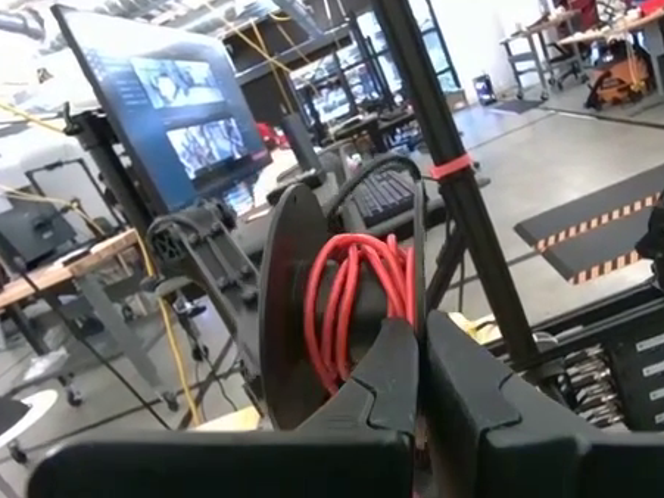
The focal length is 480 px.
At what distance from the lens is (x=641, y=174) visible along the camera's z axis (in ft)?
9.15

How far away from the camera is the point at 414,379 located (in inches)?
2.80

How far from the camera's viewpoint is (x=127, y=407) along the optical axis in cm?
311.0

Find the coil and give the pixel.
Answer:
(355, 302)

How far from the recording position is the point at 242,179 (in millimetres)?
1337

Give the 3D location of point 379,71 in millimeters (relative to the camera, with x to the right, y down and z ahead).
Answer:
(464, -1724, 4616)

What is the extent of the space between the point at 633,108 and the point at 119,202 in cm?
451.8

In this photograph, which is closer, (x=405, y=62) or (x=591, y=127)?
(x=405, y=62)

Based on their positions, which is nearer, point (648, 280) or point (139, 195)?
point (648, 280)

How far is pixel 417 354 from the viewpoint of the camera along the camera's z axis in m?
0.08

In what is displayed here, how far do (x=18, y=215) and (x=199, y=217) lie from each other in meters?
3.99

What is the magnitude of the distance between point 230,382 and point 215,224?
2.50m

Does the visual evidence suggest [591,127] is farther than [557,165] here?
Yes

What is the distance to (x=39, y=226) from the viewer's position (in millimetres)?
3827

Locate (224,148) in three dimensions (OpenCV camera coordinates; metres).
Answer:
(-0.282, -0.268, 1.300)

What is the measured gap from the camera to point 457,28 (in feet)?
17.91

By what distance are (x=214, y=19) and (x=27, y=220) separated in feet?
8.41

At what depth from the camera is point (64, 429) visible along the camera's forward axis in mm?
3228
